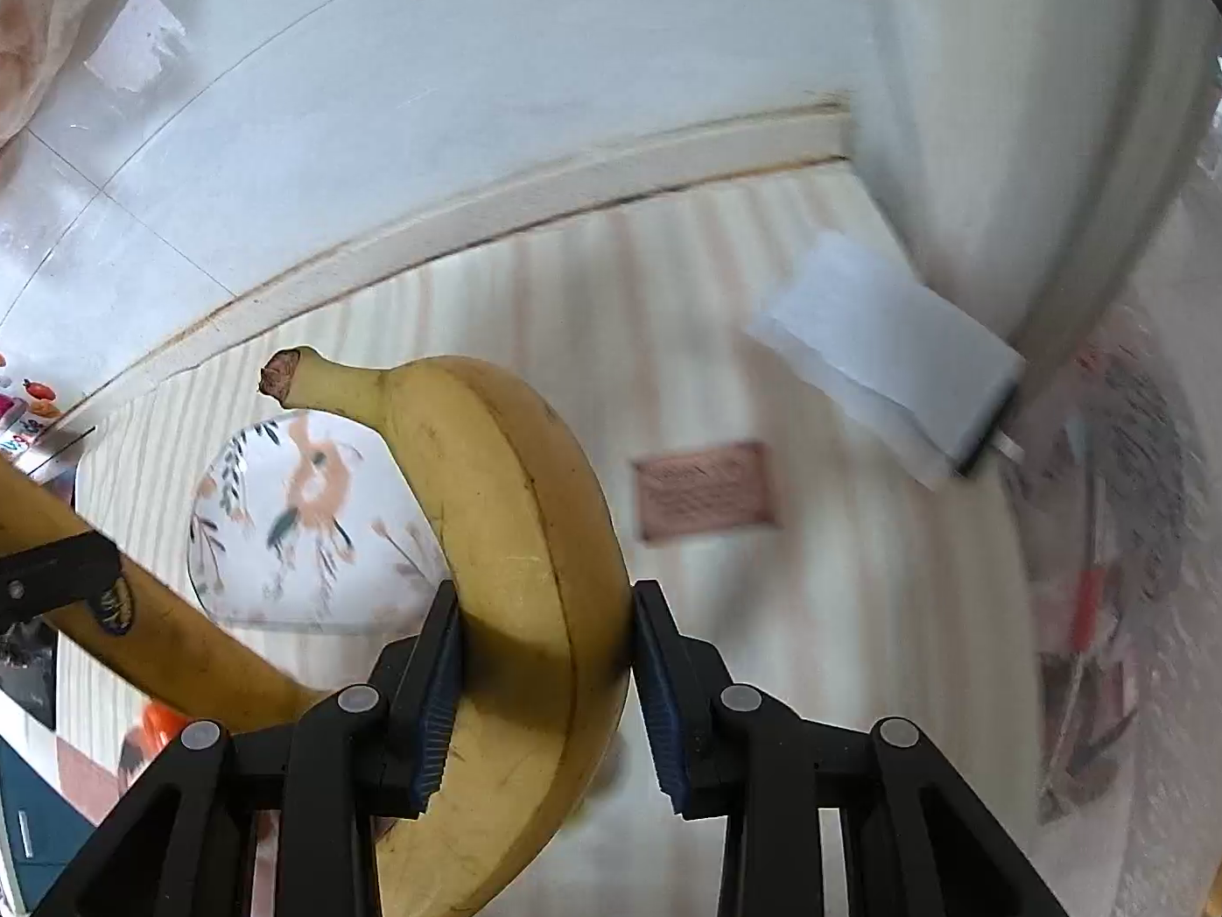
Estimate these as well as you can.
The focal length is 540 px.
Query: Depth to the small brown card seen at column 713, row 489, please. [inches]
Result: 11.0
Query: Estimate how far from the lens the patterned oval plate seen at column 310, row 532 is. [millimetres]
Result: 359
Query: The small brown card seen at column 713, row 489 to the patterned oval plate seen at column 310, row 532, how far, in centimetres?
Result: 27.2
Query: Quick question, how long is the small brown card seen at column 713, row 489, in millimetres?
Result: 72
